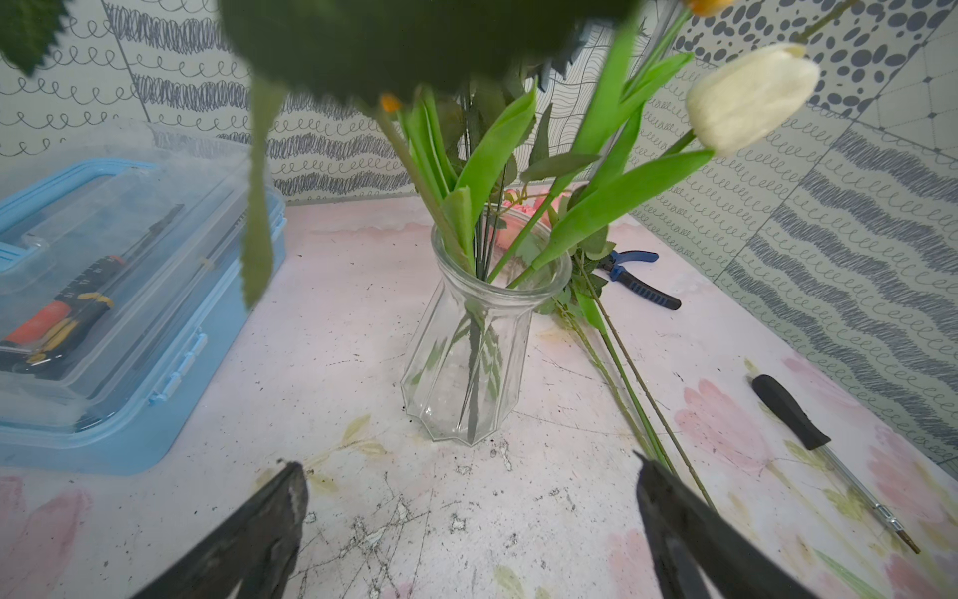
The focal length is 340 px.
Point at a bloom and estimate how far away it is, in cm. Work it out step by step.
Position in the image: (743, 98)
Endpoints: (733, 61), (774, 128)
Size in pixels = sqrt((774 - 733)**2 + (128 - 61)**2) = 79 px
Real size ~ 3.2 cm
Depth = focal length * real size / size in pixels = 340 * 3.2 / 79 = 13.8 cm
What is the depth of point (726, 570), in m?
0.063
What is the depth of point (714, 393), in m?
0.419
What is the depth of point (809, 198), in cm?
52.1
